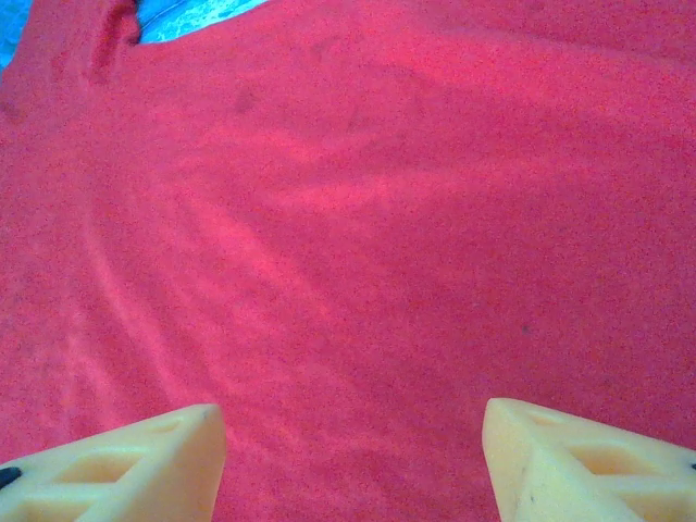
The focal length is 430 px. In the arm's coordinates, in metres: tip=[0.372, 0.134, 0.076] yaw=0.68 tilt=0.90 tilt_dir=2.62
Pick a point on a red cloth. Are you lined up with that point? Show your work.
Red cloth: at (349, 222)
Spot straight below the gripper: (424, 424)
Gap right in the image ≈ -0.024 m
Gap up in the image ≈ 0.079 m
Image right, in the arm's axes = (cos(yaw), sin(yaw)) = (cos(0.68), sin(0.68)) = (0.778, 0.629)
Image up, in the arm's axes = (-sin(yaw), cos(yaw)) = (-0.629, 0.778)
Move = gap right × image right + gap up × image up = -0.024 × (0.778, 0.629) + 0.079 × (-0.629, 0.778) = (-0.068, 0.046) m
Goal = tip + move = (0.372, 0.134) + (-0.068, 0.046) = (0.304, 0.180) m
Length of the move = √((-0.068)² + 0.046²) = 0.082 m
Lined up (within 0.02 m)? 0.082 ≥ 0.02, so no
